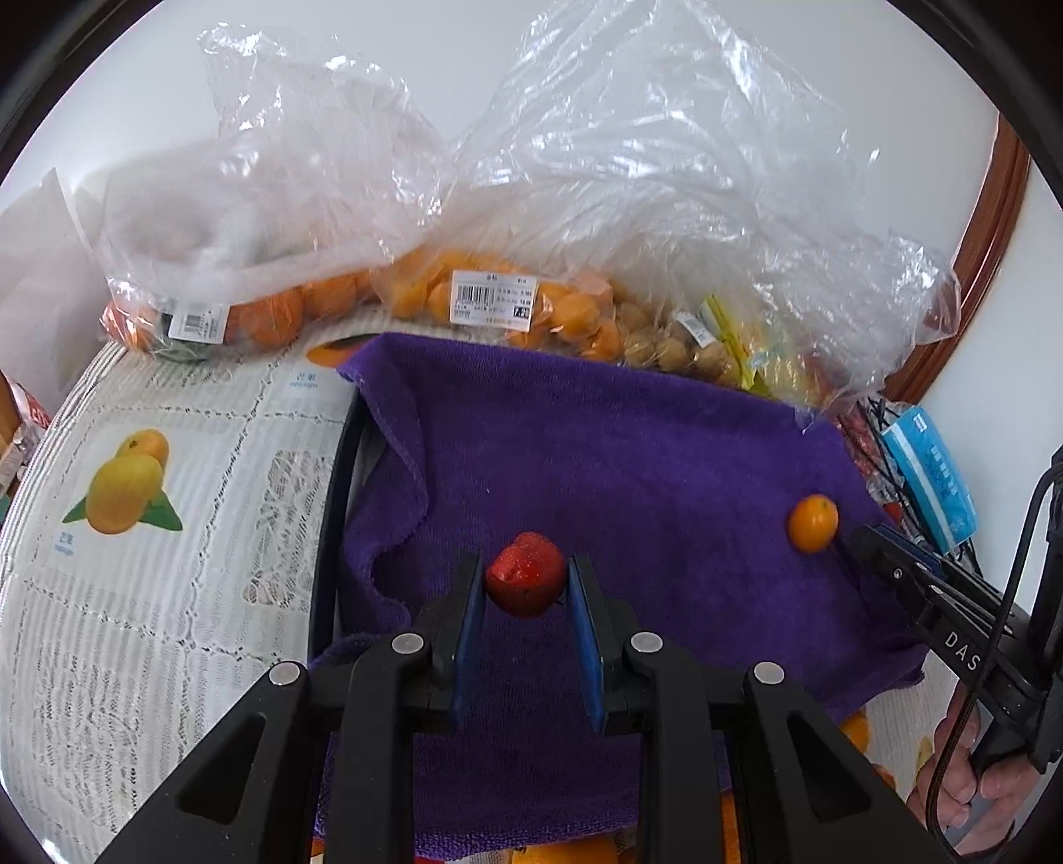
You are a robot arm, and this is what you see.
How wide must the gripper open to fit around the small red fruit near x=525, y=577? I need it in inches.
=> 0.9 inches
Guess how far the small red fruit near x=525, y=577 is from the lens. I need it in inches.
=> 4.2 inches
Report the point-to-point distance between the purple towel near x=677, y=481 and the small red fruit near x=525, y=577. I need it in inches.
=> 5.7 inches
